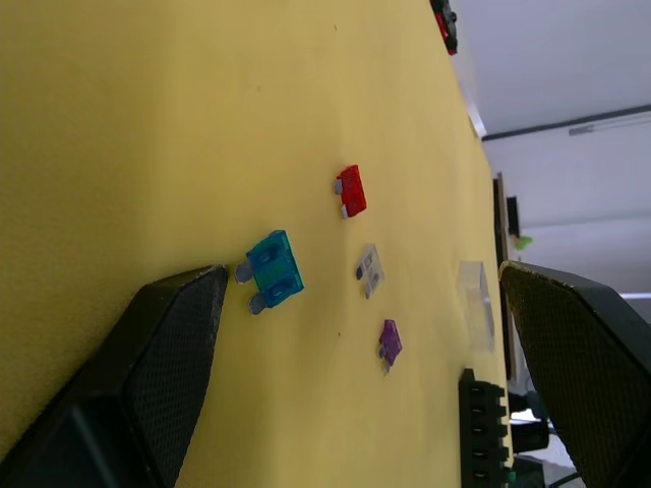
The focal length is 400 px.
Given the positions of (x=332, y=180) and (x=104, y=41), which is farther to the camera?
(x=332, y=180)

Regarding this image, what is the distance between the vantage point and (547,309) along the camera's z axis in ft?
0.257

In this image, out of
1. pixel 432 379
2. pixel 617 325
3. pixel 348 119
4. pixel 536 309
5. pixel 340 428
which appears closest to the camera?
pixel 617 325

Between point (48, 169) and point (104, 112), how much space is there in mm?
16

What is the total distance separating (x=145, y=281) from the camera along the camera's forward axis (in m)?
0.080

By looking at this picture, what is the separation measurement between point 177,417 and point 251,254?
0.047m

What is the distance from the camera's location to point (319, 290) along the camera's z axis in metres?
0.140

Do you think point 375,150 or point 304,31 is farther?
point 375,150

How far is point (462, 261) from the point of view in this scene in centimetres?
37.7

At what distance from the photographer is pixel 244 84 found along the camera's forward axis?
11.5 centimetres

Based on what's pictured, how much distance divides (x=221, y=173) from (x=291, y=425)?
7.3 cm

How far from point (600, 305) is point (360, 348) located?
105 millimetres

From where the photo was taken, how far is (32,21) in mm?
68

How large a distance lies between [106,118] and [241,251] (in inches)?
1.75

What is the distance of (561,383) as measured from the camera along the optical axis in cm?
7.3

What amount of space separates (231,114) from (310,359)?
77mm

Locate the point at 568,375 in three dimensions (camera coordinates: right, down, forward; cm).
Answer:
(4.3, 2.3, 7.1)

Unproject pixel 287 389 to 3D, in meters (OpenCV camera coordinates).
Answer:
(-0.011, 0.042, 0.116)

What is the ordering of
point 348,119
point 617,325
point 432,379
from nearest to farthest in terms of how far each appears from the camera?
point 617,325
point 348,119
point 432,379

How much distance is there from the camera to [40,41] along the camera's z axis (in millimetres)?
68

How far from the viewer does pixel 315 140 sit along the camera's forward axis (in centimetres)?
14.9

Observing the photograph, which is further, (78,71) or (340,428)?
(340,428)

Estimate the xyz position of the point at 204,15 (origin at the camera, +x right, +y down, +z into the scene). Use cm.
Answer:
(-3.2, -6.0, 10.4)
